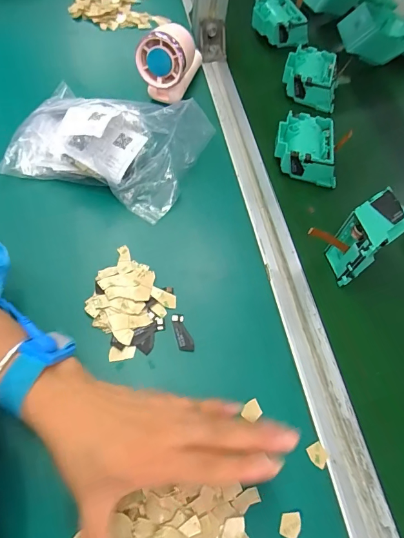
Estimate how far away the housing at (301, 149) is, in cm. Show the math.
Edges: (305, 113), (305, 181)
True size ≈ 8.2 cm
Size in pixels = 181 − 113 = 68 px
Focal length ≈ 380 px
Distance = focal length × true size / size in pixels = 380 × 8.2 / 68 = 45.8 cm
